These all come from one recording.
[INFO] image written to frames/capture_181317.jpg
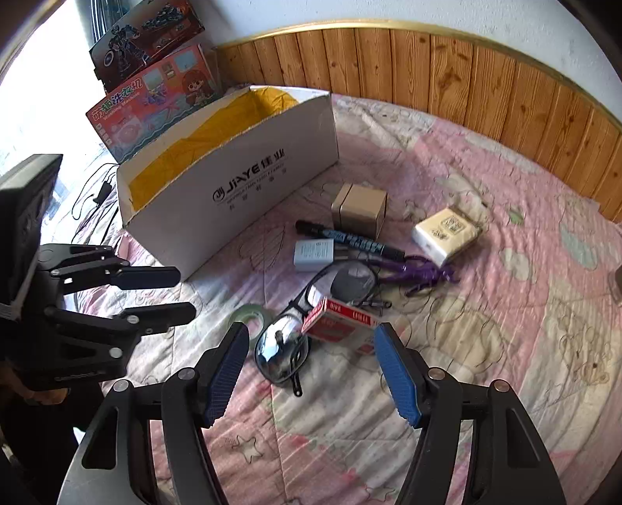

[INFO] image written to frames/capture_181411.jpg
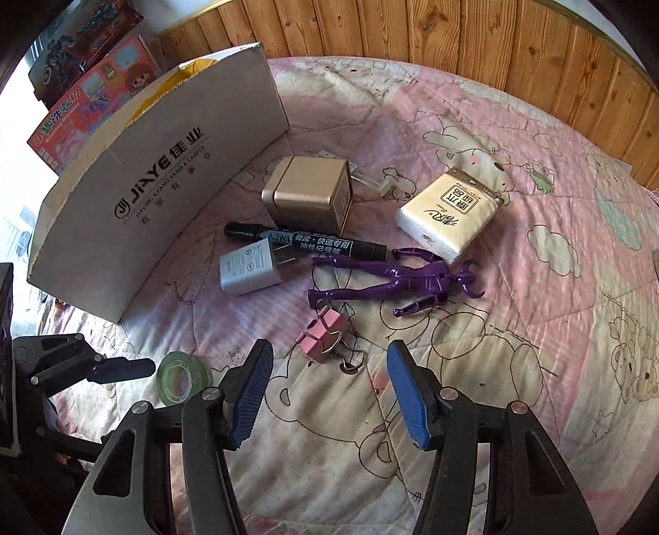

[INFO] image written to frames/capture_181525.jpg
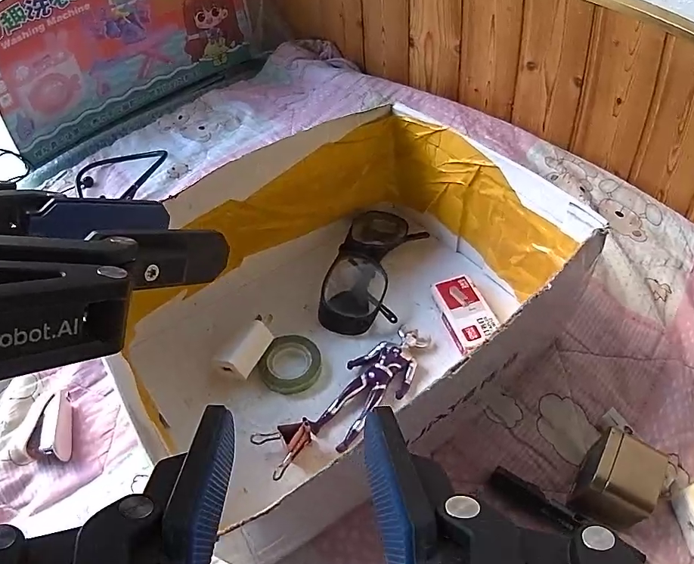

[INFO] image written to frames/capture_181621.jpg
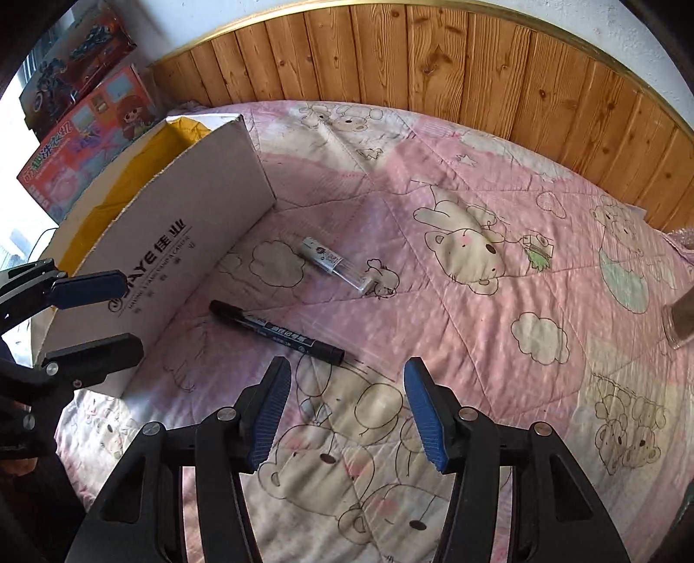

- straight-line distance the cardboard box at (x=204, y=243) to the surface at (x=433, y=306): 8.7 inches
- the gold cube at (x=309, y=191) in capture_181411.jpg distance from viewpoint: 6.2 inches
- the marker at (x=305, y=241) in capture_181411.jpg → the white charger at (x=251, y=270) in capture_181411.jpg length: 1.7 inches
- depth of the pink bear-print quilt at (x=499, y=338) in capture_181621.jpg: 7.6 inches
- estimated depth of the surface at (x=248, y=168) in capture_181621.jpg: 9.2 inches
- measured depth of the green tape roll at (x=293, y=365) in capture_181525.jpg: 13.8 inches
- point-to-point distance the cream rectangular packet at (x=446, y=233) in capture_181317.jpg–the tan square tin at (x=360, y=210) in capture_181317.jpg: 3.9 inches
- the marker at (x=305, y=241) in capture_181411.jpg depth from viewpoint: 7.2 inches
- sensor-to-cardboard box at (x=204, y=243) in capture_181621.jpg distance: 9.2 inches
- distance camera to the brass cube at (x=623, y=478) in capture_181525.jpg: 9.3 inches
